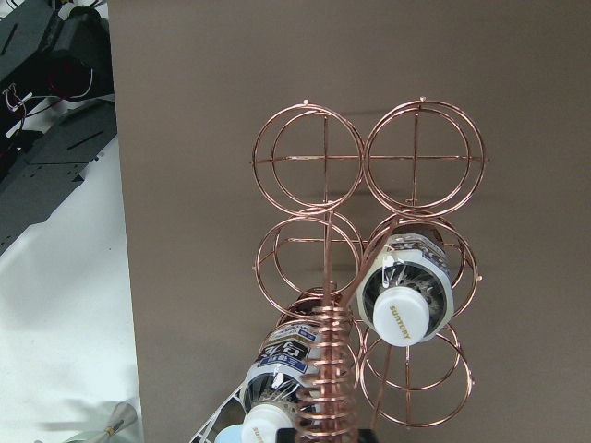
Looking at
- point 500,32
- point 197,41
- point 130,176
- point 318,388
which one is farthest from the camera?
point 130,176

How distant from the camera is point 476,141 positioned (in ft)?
1.553

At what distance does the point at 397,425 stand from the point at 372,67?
432 millimetres

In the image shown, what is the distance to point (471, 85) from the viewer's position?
466 mm

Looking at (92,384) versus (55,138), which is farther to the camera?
(92,384)

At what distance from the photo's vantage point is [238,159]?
51.4 cm

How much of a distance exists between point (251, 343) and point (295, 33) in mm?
377

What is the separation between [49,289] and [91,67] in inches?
14.24

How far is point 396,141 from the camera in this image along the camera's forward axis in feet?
1.594

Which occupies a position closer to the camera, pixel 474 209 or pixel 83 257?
pixel 474 209

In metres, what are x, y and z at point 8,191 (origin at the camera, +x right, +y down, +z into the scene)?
(-0.350, -0.040, 0.521)

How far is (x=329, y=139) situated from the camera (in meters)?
0.496

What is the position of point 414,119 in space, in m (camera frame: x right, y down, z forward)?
(0.132, -0.117, 0.479)

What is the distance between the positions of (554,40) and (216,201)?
0.411 meters

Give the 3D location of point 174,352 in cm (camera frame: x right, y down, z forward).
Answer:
(-16.0, 16.8, 56.3)

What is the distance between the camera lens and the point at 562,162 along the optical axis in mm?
464

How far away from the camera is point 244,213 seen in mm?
523

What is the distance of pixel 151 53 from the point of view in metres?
0.509

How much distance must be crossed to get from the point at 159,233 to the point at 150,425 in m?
0.267

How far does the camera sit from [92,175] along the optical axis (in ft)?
2.118

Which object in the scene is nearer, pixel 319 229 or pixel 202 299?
pixel 319 229

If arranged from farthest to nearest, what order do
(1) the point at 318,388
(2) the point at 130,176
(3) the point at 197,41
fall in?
(2) the point at 130,176 > (3) the point at 197,41 > (1) the point at 318,388

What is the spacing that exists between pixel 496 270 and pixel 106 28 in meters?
0.589
